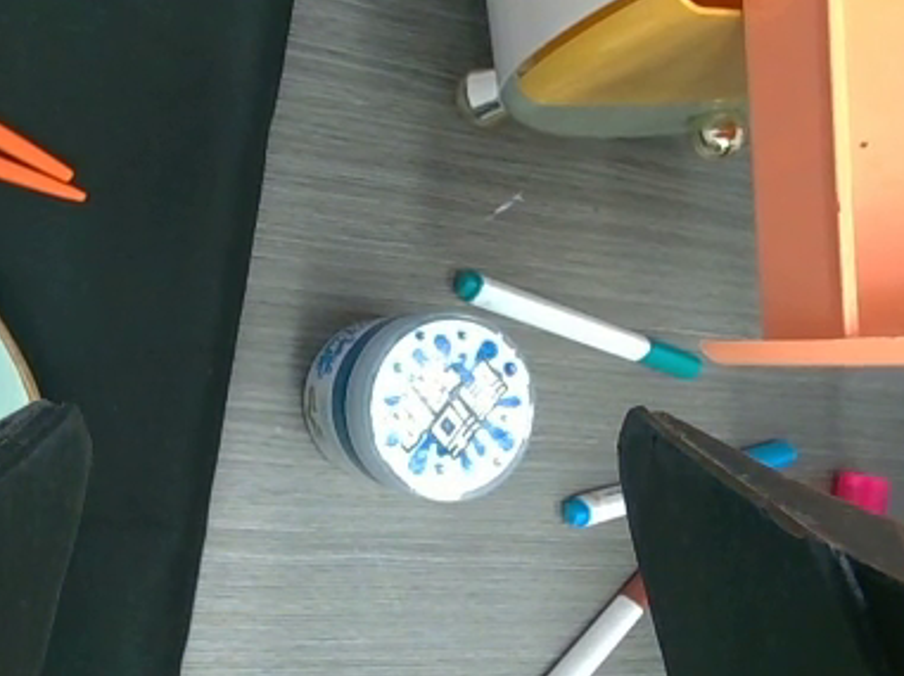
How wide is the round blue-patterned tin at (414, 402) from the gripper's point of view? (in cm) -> approximately 5.9cm
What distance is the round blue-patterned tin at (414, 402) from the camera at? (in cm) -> approximately 30.6cm
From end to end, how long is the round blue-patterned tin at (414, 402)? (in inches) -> approximately 3.3in
